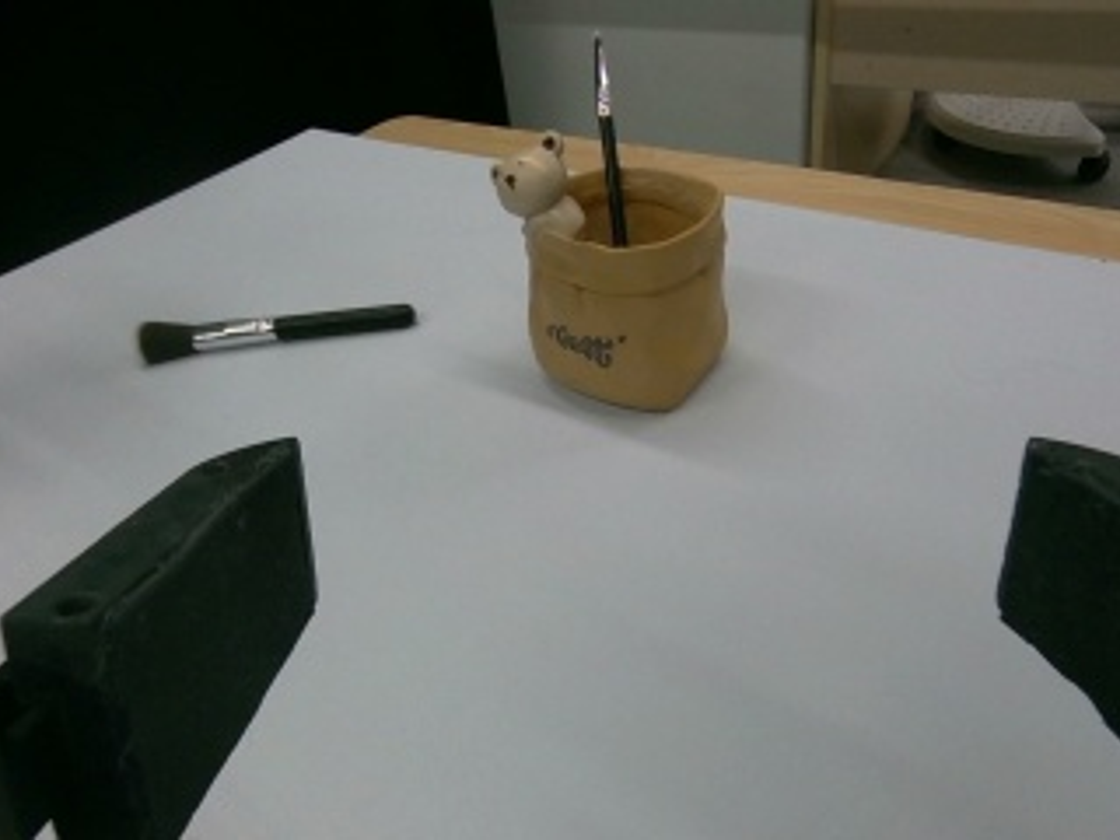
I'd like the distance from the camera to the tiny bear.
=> 27.4 cm
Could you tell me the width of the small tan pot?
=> 7.4 cm
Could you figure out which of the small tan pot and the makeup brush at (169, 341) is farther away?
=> The makeup brush
